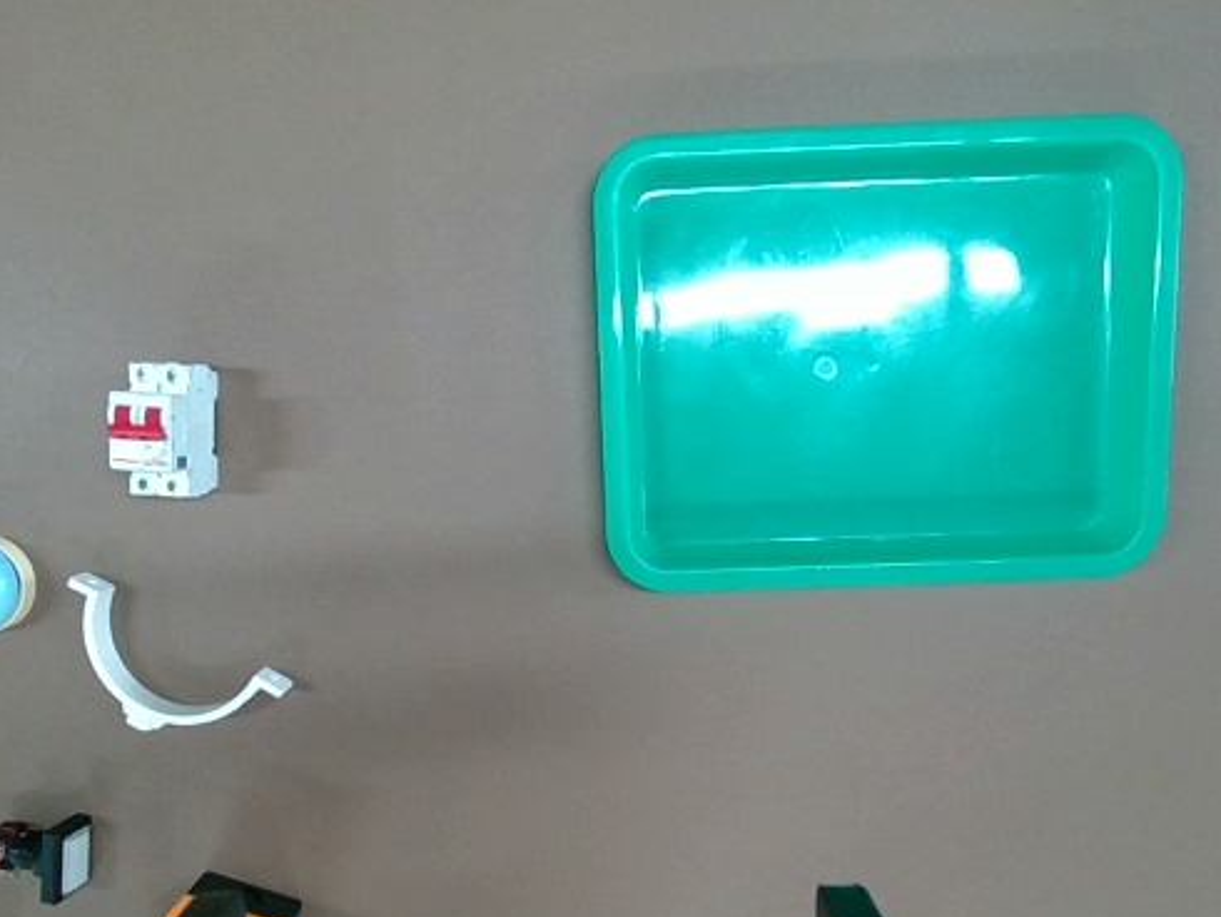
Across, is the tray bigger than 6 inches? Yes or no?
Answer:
Yes.
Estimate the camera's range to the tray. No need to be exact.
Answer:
23 inches.
